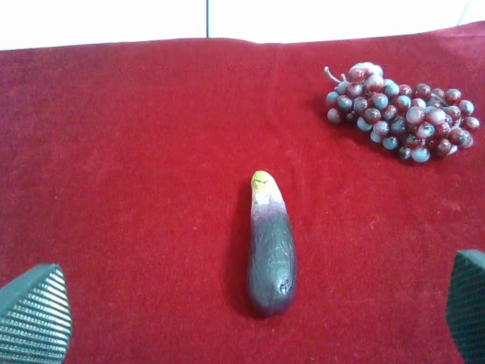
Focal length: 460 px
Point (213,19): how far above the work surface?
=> 0.016 metres
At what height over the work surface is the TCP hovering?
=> 0.271 metres
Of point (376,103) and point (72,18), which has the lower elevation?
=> Point (72,18)
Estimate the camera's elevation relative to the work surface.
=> 0.381 metres
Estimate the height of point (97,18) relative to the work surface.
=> 0.022 metres
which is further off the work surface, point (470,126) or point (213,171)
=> Point (470,126)
